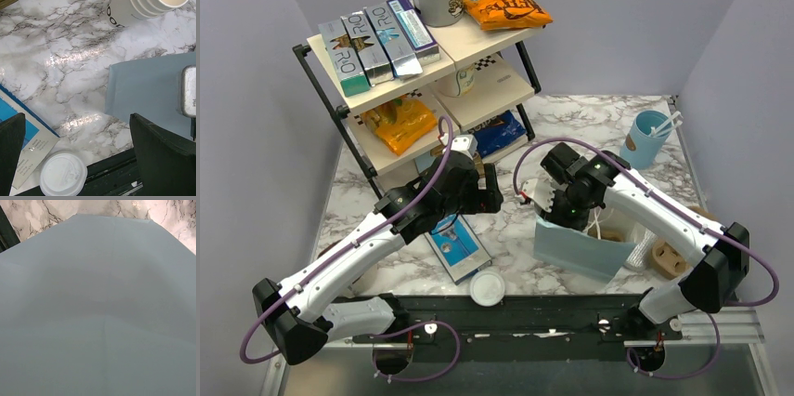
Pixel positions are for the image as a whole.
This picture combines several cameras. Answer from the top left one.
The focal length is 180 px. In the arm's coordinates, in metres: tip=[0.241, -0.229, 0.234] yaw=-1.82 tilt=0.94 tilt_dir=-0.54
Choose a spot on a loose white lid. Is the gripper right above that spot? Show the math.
Loose white lid: pixel (64, 176)
Where the gripper would land: (40, 104)
Gap right in the image ≈ 0.043 m
Gap up in the image ≈ -0.142 m
Image right, in the arm's axes = (cos(yaw), sin(yaw)) = (cos(-1.82), sin(-1.82)) = (-0.247, -0.969)
Image up, in the arm's axes = (-sin(yaw), cos(yaw)) = (0.969, -0.247)
Move = gap right × image right + gap up × image up = 0.043 × (-0.247, -0.969) + (-0.142) × (0.969, -0.247) = (-0.148, -0.007) m
Goal = tip + move = (0.241, -0.229) + (-0.148, -0.007) = (0.093, -0.236) m
Distance to move = √((-0.148)² + (-0.007)²) = 0.148 m
Lined up (within 0.02 m)? 0.148 ≥ 0.02, so no
